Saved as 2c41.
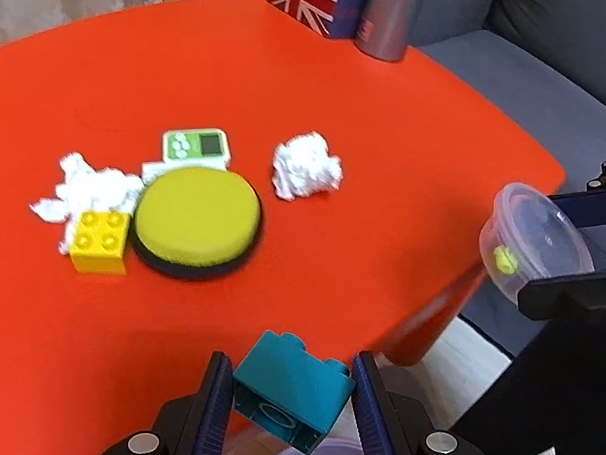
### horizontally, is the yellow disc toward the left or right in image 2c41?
Left

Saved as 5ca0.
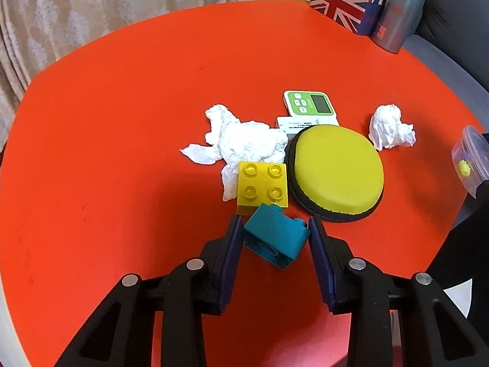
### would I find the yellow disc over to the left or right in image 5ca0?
Right

